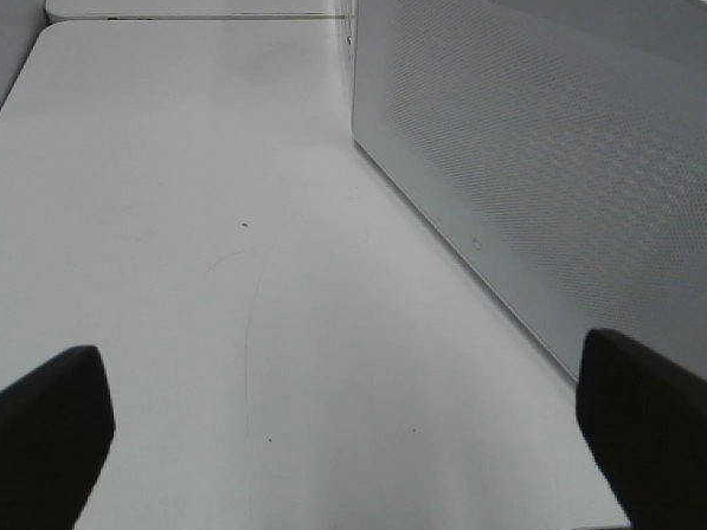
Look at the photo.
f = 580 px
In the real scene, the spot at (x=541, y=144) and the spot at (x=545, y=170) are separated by 16 mm, point to point.
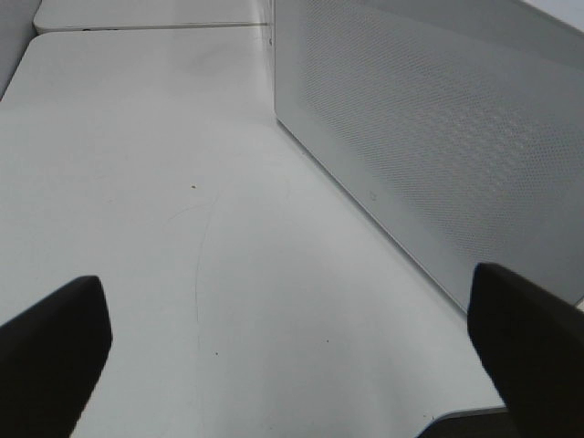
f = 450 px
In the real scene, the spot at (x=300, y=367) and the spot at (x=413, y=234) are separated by 149 mm, point to point.
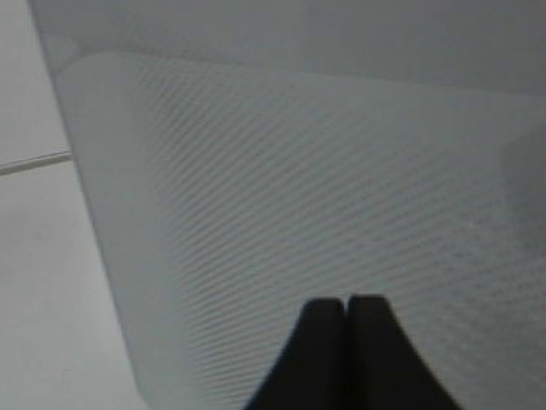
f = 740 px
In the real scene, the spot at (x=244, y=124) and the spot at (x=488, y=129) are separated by 72 mm, point to point.
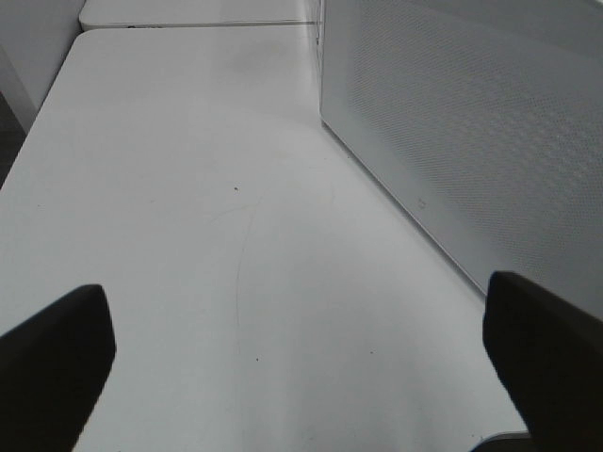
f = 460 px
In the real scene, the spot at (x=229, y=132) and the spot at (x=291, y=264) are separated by 204 mm, point to point.
